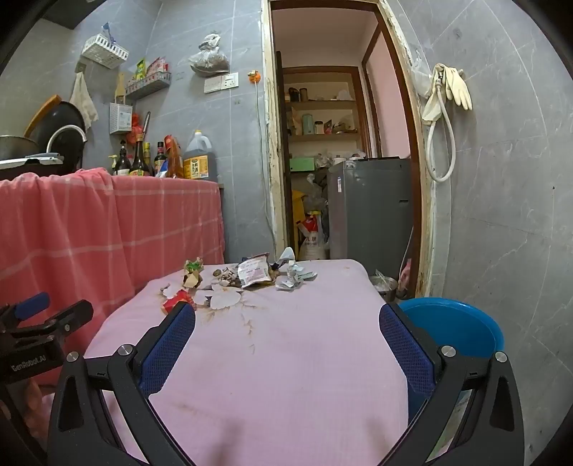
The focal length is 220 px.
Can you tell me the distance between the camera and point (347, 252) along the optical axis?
1307 millimetres

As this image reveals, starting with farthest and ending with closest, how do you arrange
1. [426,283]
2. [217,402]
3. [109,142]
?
[426,283] → [109,142] → [217,402]

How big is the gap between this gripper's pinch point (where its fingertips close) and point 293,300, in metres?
0.19

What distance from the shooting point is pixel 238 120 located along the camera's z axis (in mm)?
853

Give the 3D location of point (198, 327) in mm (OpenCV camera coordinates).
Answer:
(-112, 115, 255)

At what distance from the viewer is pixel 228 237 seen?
95.3 cm

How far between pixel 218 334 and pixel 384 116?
2.01 meters

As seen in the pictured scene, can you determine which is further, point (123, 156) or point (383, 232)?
point (383, 232)

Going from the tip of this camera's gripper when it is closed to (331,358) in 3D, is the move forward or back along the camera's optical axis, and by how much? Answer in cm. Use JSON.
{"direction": "forward", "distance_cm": 6.6}

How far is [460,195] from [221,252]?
3.523 ft

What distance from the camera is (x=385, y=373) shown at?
0.16m

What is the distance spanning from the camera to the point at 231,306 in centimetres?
30.2

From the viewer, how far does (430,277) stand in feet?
3.00

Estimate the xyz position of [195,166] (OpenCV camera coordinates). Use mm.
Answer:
(-363, -299, 820)

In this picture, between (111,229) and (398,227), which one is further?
(398,227)

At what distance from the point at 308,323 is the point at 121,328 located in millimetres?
270

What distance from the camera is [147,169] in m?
0.78

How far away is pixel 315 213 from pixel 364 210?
66.4cm

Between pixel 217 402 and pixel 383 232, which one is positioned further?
pixel 383 232

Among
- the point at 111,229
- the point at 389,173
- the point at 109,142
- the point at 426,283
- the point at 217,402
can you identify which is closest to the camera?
the point at 217,402

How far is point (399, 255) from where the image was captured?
1.28 m

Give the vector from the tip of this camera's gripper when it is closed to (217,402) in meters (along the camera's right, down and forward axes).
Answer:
(-0.057, 0.102, 0.014)

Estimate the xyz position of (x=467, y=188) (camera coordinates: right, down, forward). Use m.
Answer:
(0.784, -0.215, 0.681)

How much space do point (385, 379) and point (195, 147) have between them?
0.96 metres

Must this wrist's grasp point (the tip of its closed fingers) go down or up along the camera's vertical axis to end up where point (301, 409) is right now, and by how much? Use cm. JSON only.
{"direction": "down", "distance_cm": 10.0}

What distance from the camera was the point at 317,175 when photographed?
1824mm

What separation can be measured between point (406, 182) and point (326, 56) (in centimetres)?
172.6
